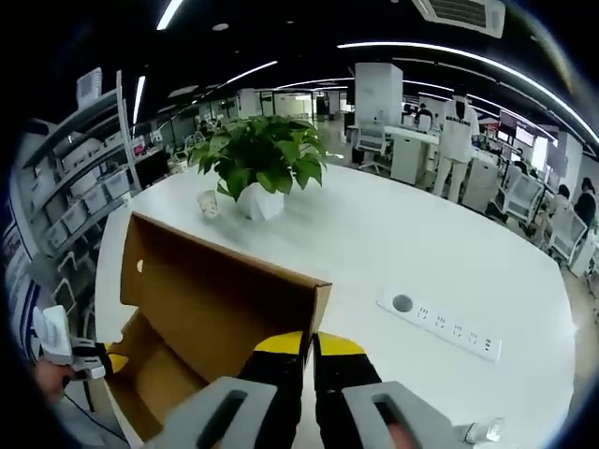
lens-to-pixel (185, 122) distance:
4.33 m
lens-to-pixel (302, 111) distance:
5.17 m
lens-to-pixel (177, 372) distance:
0.21 m
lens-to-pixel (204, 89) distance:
3.94 m
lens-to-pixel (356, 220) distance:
0.56 m
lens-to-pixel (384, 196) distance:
0.68 m
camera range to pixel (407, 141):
2.32 m
